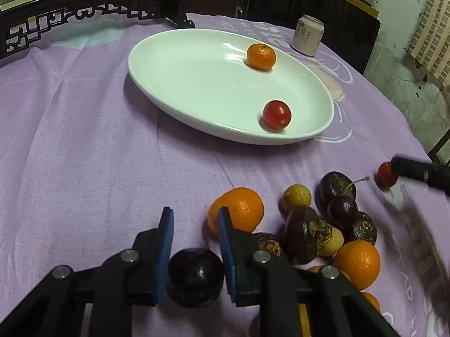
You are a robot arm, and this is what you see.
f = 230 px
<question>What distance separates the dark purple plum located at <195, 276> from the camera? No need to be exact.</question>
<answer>0.09 m</answer>
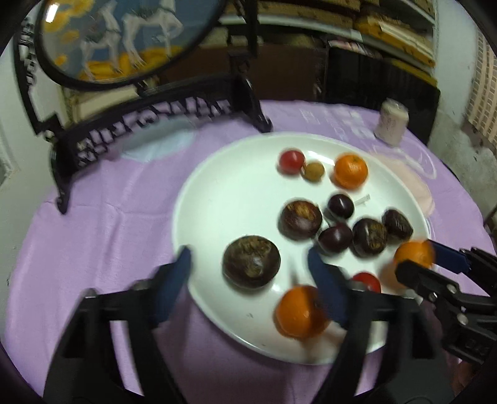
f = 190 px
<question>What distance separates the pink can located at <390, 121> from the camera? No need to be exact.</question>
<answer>0.28 m</answer>
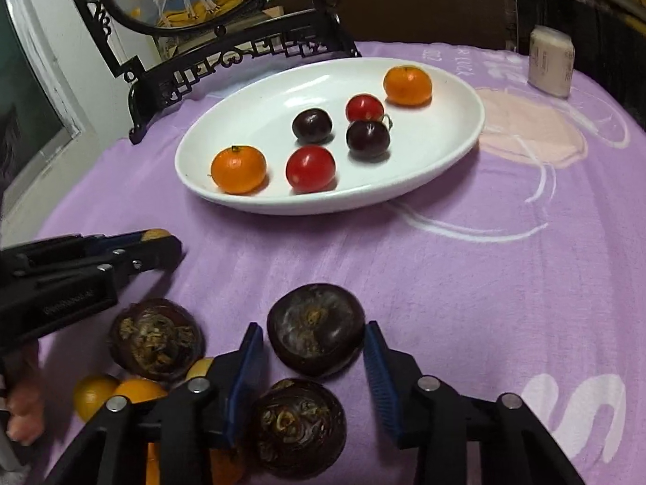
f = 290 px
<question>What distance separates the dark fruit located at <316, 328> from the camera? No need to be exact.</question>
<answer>0.11 m</answer>
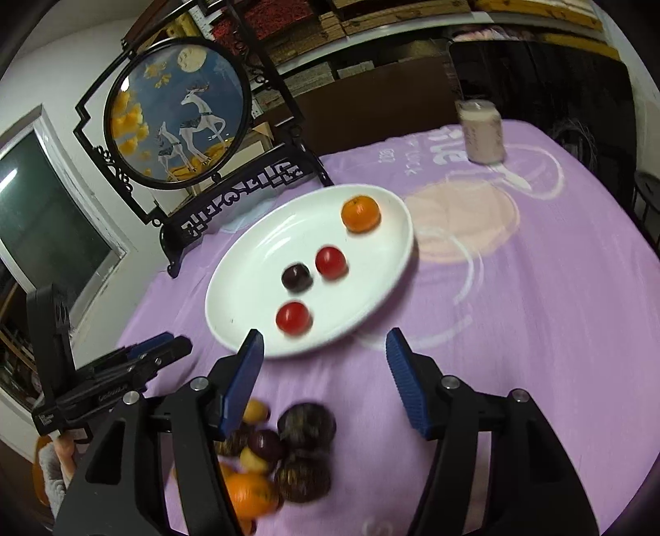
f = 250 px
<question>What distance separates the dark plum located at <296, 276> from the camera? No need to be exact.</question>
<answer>0.26 m</answer>
